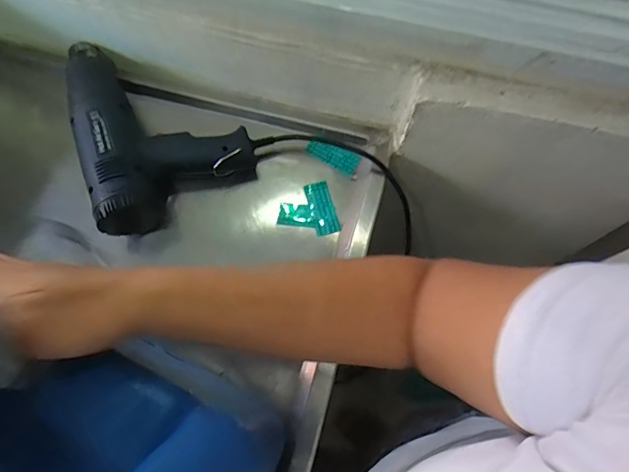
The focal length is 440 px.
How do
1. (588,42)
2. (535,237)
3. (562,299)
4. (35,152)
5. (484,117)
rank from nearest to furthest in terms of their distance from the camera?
(562,299), (588,42), (484,117), (535,237), (35,152)

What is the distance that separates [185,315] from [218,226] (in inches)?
9.96

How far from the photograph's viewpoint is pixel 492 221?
0.615m

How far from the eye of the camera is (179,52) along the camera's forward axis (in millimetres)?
517

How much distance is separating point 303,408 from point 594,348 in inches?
12.42

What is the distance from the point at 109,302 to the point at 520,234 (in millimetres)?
565

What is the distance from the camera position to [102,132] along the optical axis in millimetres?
472

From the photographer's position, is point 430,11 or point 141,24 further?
point 141,24

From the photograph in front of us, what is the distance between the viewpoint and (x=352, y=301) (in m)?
0.300

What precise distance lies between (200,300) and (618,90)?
40.9cm

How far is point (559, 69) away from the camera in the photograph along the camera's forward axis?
0.405m

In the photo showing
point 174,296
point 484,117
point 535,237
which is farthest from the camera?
point 535,237

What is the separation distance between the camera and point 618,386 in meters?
0.170

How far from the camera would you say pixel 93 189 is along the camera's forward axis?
45.8 cm

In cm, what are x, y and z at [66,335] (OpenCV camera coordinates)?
(-13.4, 5.4, 23.6)

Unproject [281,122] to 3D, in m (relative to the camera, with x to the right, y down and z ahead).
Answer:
(-0.042, -0.144, 0.553)

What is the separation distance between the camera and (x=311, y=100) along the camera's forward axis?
535 mm

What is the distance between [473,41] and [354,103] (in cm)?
15.6

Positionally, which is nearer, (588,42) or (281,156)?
(588,42)

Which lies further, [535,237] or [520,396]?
[535,237]

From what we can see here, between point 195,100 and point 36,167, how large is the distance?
1.081ft

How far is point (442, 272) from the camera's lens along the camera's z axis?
1.044 ft

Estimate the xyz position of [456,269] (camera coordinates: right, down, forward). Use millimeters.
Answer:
(104, 24, 319)
